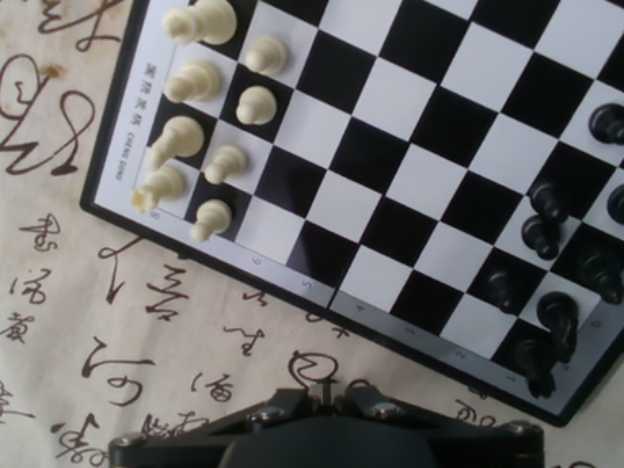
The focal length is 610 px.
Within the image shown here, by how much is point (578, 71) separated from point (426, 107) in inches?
1.99

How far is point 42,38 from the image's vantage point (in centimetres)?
24.5

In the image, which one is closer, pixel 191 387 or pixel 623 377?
pixel 623 377

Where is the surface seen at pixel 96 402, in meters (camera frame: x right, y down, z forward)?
(-0.107, 0.084, 0.312)

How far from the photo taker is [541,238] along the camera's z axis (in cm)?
20.8

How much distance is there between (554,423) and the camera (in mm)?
253

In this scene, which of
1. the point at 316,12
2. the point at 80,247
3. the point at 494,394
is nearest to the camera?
the point at 316,12

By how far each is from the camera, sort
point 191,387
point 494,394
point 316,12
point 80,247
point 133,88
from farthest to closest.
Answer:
point 191,387, point 80,247, point 494,394, point 133,88, point 316,12

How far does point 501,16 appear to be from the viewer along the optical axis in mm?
197

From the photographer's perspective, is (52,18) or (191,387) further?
(191,387)

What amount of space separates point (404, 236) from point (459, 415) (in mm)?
97

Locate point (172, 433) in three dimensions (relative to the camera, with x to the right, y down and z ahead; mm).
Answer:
(-69, 99, 311)

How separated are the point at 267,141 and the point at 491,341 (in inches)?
4.65

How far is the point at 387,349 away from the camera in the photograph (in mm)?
270

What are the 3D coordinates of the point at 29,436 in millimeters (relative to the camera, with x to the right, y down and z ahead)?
(-147, 105, 328)

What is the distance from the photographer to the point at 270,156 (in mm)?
231

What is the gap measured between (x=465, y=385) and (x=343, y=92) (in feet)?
0.430

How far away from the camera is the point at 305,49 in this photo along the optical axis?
213 millimetres

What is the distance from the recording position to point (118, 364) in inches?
11.82

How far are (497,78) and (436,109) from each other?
0.023 m

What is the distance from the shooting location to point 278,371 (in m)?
0.286

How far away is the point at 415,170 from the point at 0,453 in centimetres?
27.3

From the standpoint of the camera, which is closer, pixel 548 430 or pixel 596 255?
pixel 596 255
